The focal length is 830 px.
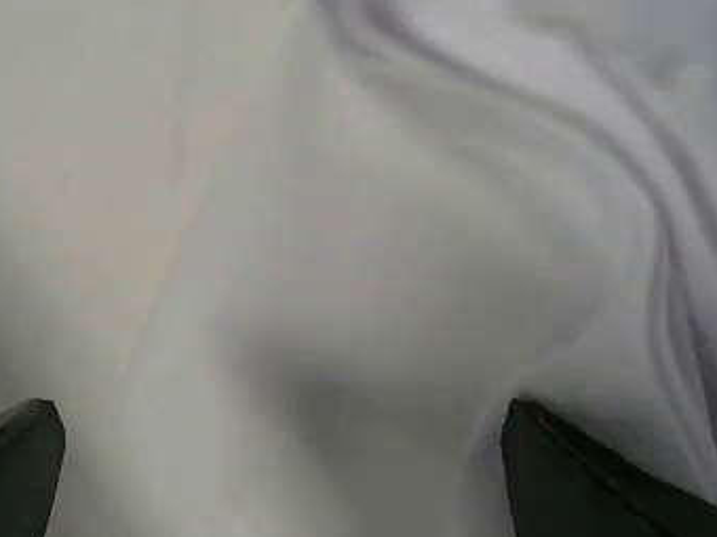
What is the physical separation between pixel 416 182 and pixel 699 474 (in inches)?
3.02

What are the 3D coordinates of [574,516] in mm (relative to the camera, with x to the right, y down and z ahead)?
(29, 34, 111)

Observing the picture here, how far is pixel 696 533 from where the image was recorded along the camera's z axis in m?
0.087

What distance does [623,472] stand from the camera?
10.6 centimetres

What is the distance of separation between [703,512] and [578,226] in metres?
0.066

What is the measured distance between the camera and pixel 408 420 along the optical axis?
0.610 ft

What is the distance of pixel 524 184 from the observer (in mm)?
156

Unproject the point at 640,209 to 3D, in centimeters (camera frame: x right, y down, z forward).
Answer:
(4.7, -1.0, 14.2)

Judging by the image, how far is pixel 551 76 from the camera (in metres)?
0.148

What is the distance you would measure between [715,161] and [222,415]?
15.1 centimetres

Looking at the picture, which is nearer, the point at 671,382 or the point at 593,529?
the point at 593,529

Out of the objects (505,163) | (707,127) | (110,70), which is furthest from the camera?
(110,70)

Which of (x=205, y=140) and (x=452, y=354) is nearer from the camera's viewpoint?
(x=452, y=354)

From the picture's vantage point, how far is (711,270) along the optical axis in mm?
136

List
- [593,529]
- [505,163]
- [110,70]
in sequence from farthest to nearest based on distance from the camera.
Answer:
1. [110,70]
2. [505,163]
3. [593,529]

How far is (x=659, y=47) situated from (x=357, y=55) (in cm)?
6.3

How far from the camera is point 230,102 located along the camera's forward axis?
0.205 m

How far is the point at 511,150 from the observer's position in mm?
156

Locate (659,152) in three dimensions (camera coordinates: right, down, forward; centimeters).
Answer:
(4.9, -1.9, 13.8)

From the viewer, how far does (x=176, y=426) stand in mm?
251

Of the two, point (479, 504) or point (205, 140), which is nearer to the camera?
point (479, 504)

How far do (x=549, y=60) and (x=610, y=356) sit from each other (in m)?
0.054

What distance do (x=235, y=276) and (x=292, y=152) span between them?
4.1 cm
